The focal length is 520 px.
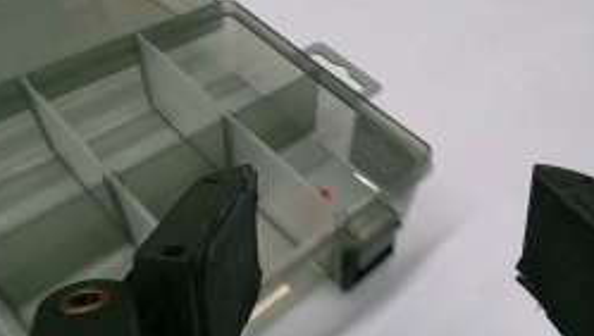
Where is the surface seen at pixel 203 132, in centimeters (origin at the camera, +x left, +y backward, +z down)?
(3.4, -19.9, -1.3)

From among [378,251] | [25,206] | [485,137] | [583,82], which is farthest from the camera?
[583,82]

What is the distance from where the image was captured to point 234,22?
25.8 cm

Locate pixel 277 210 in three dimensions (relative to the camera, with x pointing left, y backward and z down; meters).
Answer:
(0.007, -0.211, 0.018)

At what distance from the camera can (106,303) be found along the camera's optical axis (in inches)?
2.88

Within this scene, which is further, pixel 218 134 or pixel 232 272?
pixel 218 134

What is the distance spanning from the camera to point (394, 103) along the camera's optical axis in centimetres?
27.6

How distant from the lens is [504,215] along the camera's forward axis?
229mm

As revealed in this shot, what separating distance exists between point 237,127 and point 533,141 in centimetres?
15.8

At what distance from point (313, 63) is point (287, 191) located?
6.4 cm

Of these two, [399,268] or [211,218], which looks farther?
[399,268]

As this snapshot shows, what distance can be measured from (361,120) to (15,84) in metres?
0.13

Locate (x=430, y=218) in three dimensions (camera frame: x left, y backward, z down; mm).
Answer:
(-60, -227, 22)

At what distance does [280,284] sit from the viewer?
0.547 feet

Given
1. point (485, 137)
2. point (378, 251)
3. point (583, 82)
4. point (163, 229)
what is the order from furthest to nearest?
point (583, 82), point (485, 137), point (378, 251), point (163, 229)

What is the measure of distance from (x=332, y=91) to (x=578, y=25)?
0.22 metres

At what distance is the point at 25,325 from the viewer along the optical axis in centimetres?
18.8

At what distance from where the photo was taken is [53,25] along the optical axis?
0.29 m

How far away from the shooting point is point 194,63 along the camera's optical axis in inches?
10.60

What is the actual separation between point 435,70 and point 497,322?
15.6 centimetres

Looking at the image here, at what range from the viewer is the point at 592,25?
339 millimetres

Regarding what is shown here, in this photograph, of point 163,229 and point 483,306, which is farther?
point 483,306

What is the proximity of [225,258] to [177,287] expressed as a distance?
0.01 m
